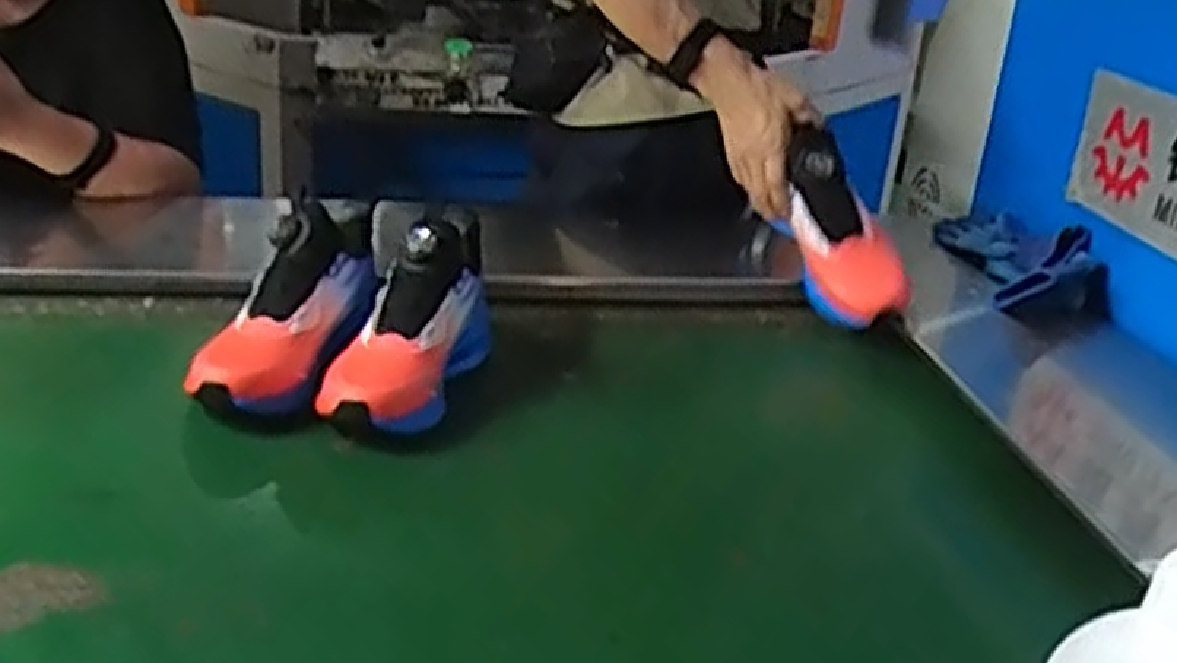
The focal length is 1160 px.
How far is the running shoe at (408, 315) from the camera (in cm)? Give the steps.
Edges: (472, 212), (349, 428)
Actual size across the line of sight ≈ 20.8 cm
Size in pixels = √((472 - 349)² + (428 - 212)²) = 249 px
Distance from the camera = focal length × actual size / size in pixels = 1160 × 20.8 / 249 = 96.9 cm
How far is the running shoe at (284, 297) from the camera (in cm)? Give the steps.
Edges: (360, 211), (231, 418)
Actual size across the line of sight ≈ 20.6 cm
Size in pixels = √((360 - 231)² + (418 - 211)²) = 244 px
Distance from the camera = focal length × actual size / size in pixels = 1160 × 20.6 / 244 = 97.9 cm
